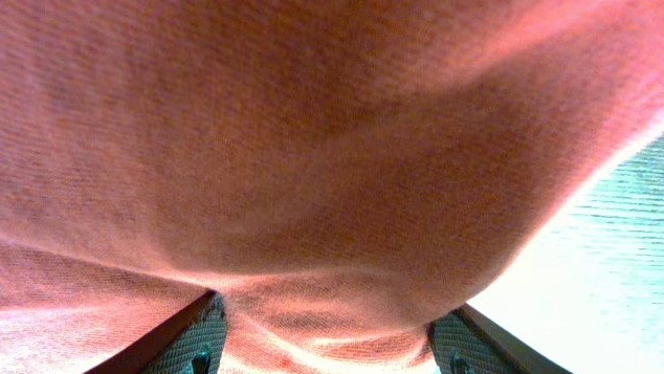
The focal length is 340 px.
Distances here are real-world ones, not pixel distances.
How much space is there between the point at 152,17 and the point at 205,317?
0.066 m

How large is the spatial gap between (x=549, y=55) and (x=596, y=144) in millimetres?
27

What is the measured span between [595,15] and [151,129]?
0.305 ft

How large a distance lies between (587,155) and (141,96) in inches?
4.02

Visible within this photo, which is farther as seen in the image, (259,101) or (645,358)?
(645,358)

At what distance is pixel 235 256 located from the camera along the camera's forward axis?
9.1 centimetres

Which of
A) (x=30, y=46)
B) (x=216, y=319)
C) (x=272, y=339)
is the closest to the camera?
(x=30, y=46)

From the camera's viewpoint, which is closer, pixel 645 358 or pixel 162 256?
pixel 162 256

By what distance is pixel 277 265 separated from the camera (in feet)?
0.308

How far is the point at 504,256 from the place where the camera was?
9.7 cm

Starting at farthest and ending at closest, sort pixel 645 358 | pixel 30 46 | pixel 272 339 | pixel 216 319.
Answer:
1. pixel 645 358
2. pixel 272 339
3. pixel 216 319
4. pixel 30 46

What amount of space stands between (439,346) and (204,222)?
71 millimetres

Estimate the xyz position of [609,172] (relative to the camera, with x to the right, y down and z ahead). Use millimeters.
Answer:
(72, -4, 88)

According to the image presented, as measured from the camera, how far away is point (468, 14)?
0.206 feet

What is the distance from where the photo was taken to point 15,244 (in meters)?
0.087

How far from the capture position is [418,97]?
0.236ft

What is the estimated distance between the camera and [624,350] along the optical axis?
0.146 meters

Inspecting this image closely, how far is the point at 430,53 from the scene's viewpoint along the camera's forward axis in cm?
6.7

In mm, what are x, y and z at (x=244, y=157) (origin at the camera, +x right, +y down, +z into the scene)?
(-20, -7, 77)

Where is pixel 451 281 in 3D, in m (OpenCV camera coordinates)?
(0.034, 0.027, 0.098)

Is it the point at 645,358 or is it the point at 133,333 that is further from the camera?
the point at 645,358

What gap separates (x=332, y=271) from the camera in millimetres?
96

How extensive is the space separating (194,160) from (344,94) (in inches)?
1.47
